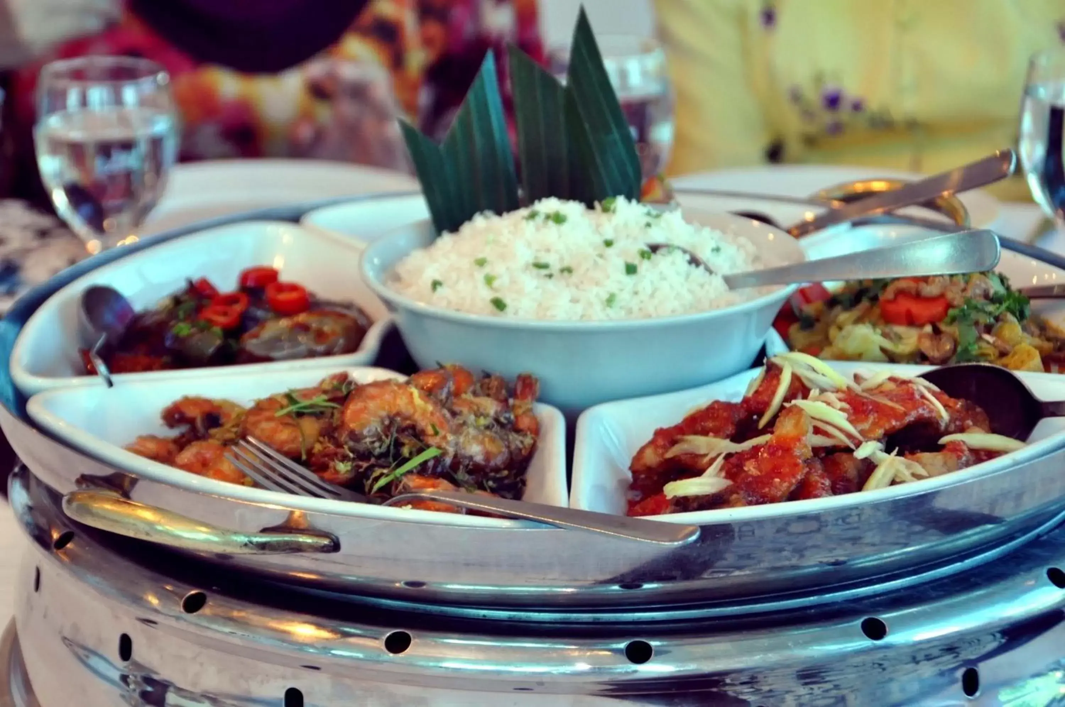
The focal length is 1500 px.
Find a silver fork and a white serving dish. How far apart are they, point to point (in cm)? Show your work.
Silver fork: at (545, 513), depth ≈ 51.6 cm
White serving dish: at (145, 405), depth ≈ 66.0 cm
Gap in the image plane ≈ 17.8 cm
Depth gap = 66.0 - 51.6 = 14.4 cm
Total distance = √(gap in the image plane² + depth gap²) = √(17.8² + 14.4²) = 22.9 cm
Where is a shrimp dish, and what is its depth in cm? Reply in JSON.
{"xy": [369, 432], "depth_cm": 59.4}
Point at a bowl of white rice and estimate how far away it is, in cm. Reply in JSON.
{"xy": [585, 297], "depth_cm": 68.6}
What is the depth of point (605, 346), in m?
0.65
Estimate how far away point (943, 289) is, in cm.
71.9
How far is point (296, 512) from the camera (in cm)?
51.8
